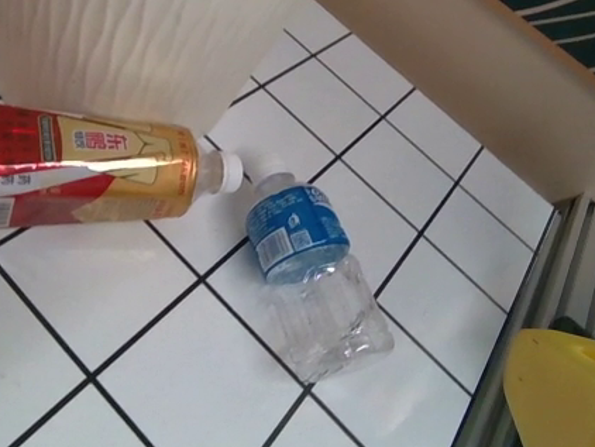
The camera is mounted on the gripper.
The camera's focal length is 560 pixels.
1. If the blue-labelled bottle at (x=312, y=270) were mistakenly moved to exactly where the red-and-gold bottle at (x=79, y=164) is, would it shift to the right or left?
left
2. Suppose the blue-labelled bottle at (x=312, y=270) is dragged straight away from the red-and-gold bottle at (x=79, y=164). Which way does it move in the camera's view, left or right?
right
